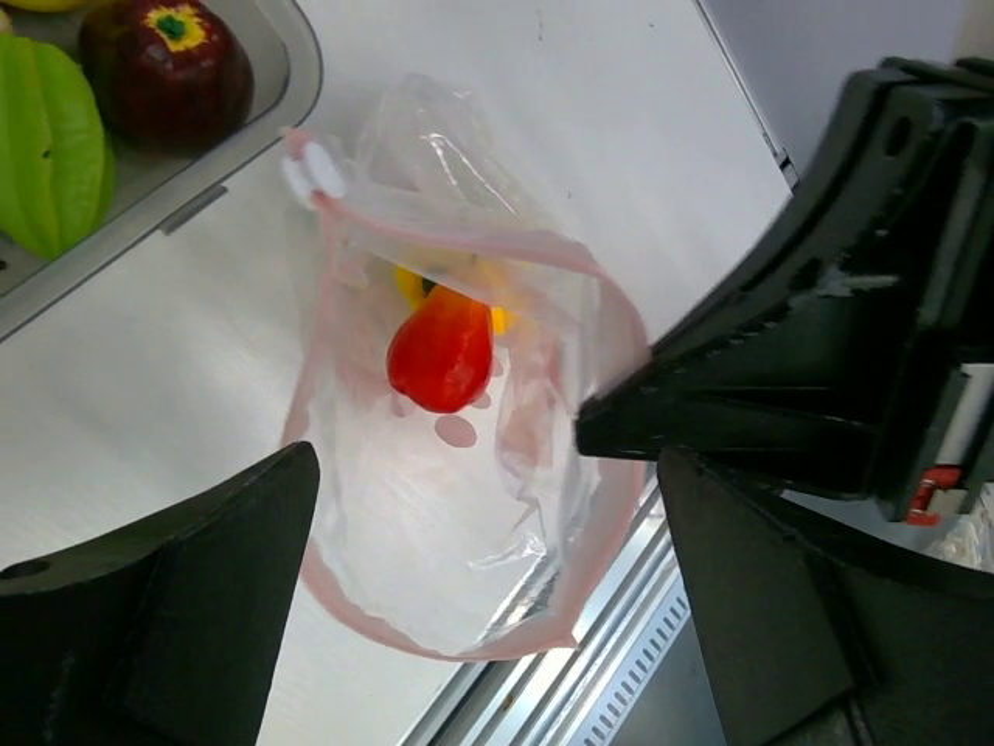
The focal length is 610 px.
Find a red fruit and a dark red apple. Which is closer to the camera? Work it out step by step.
Red fruit: pixel (440, 356), depth ≈ 33.2 cm
Dark red apple: pixel (166, 69), depth ≈ 26.7 cm
Depths: 26.7 < 33.2
Answer: dark red apple
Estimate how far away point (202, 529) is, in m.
0.089
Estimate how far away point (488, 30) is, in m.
0.443
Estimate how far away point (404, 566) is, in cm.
41.7
